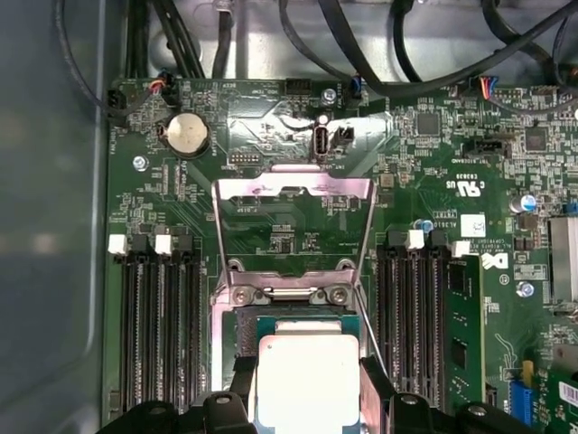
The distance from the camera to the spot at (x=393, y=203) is 182 mm.
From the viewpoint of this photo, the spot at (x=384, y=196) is 182 mm away.
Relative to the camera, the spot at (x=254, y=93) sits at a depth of 183 mm.
